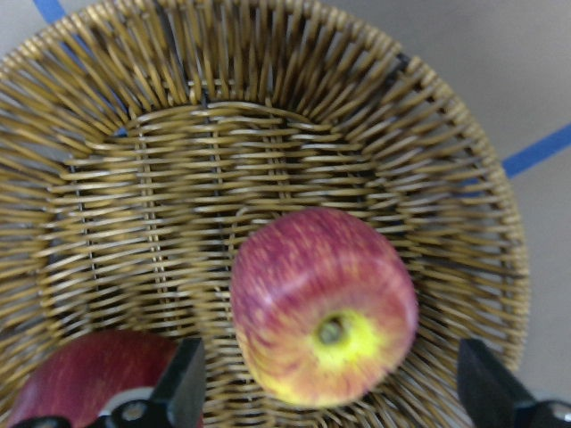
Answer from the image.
**Could you figure out which of the surface at x=384, y=399 and the surface at x=533, y=408 is farther away?**
In this photo, of the surface at x=384, y=399 and the surface at x=533, y=408, the more distant one is the surface at x=384, y=399.

**Judging by depth only, is the surface at x=161, y=397 nearer to the viewer than the surface at x=100, y=271? Return a boolean.**
true

**Would the surface at x=136, y=189 be more than 0.1 metres from the camera in this shot? Return a boolean.**
true

**Distance from camera: which is greater, the surface at x=167, y=382 or the surface at x=29, y=289?**
Given the surface at x=167, y=382 and the surface at x=29, y=289, the farther one from the lens is the surface at x=29, y=289.

**What's the spatial distance between the surface at x=29, y=289 and the surface at x=384, y=399?**
Straight-line distance, the surface at x=29, y=289 to the surface at x=384, y=399: 0.180 metres.

**Measure the surface at x=533, y=408 to the surface at x=161, y=397, straight line.**
A straight line from the surface at x=533, y=408 to the surface at x=161, y=397 would be 0.097 metres long.

